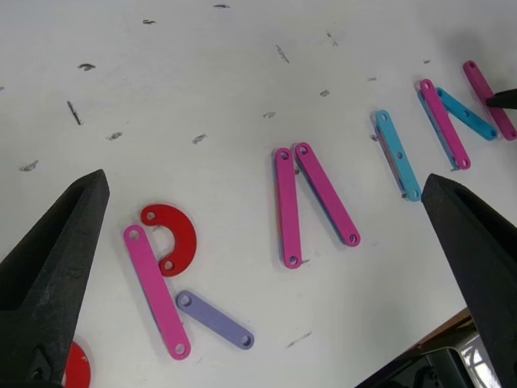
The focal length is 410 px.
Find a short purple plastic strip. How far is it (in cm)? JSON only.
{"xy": [205, 314], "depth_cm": 38.8}
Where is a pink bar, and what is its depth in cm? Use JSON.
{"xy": [427, 86], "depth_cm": 54.2}
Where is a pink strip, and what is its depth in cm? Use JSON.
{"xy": [138, 244], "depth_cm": 37.5}
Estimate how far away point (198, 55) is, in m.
0.45
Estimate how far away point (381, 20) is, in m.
0.55
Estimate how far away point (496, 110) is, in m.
0.58
